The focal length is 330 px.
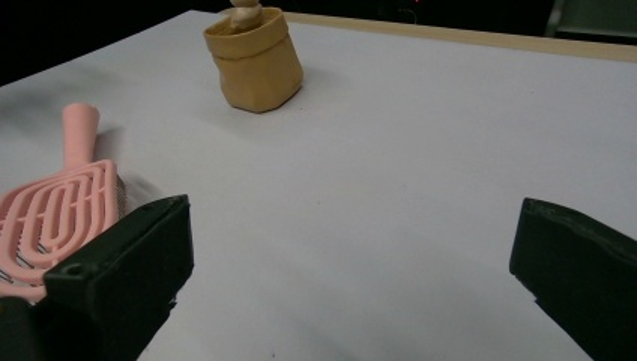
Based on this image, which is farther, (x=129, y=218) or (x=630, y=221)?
(x=630, y=221)

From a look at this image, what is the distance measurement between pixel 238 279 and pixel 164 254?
12.5 cm

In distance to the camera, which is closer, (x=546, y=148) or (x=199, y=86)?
(x=546, y=148)

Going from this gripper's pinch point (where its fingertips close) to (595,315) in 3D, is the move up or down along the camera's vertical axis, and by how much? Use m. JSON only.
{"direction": "down", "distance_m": 0.018}

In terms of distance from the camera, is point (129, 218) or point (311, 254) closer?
point (129, 218)

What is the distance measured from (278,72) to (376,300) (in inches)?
8.78

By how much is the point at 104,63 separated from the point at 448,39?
19.25 inches

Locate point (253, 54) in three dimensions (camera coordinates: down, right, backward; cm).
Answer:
(-10.9, -5.5, -28.1)

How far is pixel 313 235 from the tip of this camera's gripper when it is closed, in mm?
99

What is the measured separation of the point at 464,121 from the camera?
0.877 ft

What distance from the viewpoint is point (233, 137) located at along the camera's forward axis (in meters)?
0.30

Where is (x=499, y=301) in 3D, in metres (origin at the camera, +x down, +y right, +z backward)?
(0.059, 0.090, -0.160)

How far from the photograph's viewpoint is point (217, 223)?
0.23 m

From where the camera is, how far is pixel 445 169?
23.1cm

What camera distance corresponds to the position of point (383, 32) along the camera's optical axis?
1.400 ft

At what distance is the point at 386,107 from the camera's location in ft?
0.98

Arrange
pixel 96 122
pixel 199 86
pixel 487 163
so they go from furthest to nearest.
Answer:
pixel 199 86, pixel 96 122, pixel 487 163

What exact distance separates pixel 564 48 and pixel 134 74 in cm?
52.2

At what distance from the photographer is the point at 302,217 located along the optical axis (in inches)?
8.62

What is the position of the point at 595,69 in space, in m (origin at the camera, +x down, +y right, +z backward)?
(-0.102, 0.254, -0.295)

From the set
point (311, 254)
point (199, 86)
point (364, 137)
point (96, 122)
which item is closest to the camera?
point (311, 254)

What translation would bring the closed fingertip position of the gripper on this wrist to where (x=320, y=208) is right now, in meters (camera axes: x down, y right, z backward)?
(0.010, -0.007, -0.110)

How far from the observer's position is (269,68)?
0.30m

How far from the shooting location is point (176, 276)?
3.08 inches

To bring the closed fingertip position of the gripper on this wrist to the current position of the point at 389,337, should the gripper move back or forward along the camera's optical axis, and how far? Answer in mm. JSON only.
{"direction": "forward", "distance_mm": 44}

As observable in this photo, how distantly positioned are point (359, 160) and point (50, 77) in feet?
1.66

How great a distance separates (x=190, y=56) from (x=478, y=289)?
1.509ft
